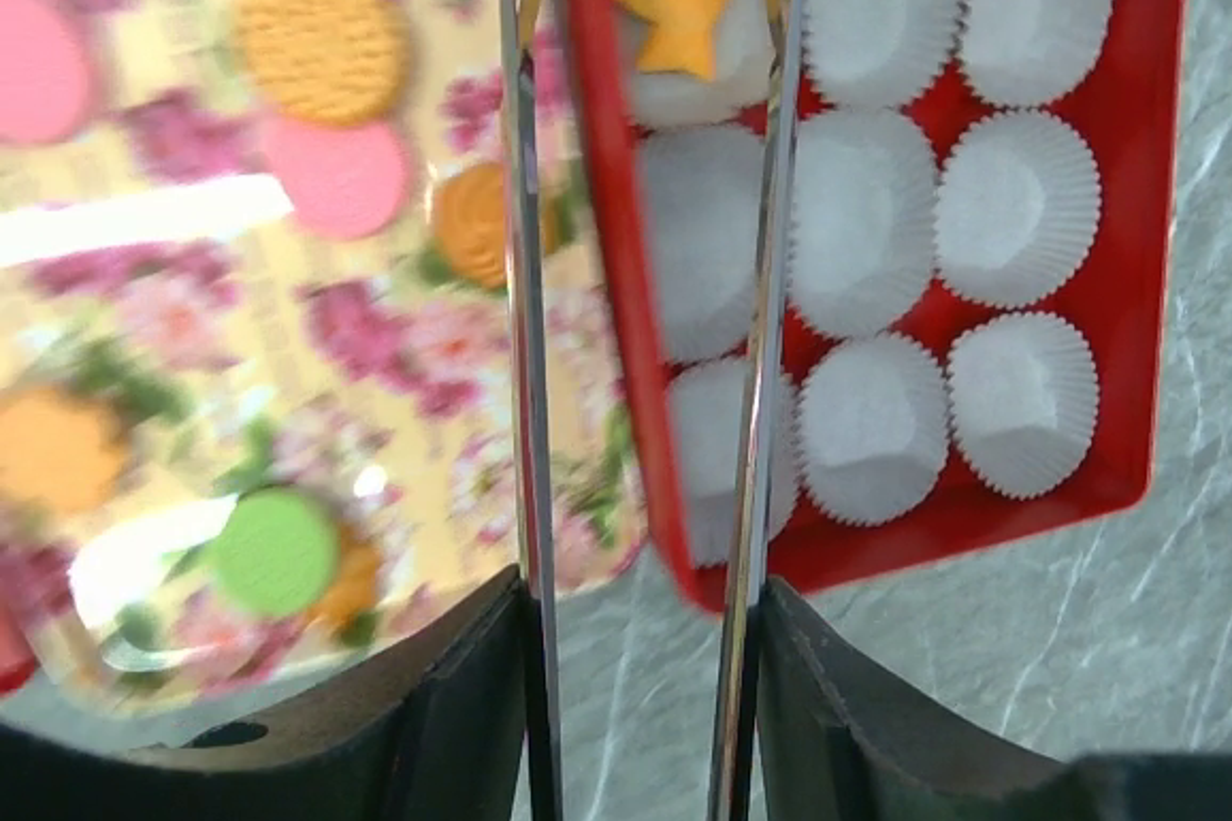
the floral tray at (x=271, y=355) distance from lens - 11.2 inches
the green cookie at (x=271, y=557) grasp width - 1.6 inches
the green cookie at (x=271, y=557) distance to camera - 11.4 inches
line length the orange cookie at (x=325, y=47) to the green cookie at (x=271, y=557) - 6.5 inches
